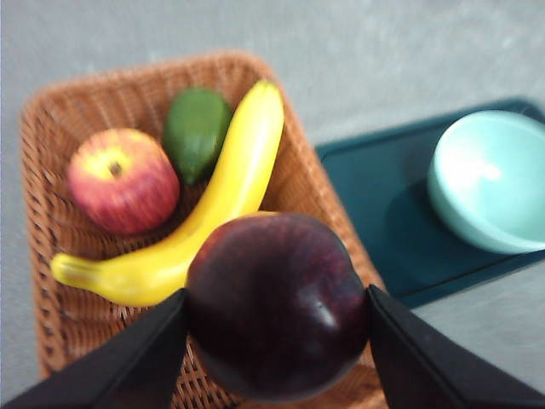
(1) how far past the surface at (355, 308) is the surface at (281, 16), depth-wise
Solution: 34.9 centimetres more distance.
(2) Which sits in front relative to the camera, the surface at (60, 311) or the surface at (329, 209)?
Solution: Closer: the surface at (60, 311)
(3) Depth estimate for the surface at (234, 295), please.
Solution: Approximately 10.5 centimetres.
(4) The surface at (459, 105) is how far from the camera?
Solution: The camera is 41.2 centimetres from the surface at (459, 105).
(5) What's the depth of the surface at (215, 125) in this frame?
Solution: The camera is 29.2 centimetres from the surface at (215, 125).
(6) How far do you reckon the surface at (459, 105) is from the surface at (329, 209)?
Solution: Around 24.0 centimetres, point to point.
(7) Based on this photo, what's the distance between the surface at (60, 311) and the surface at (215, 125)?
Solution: Around 15.9 centimetres, point to point.
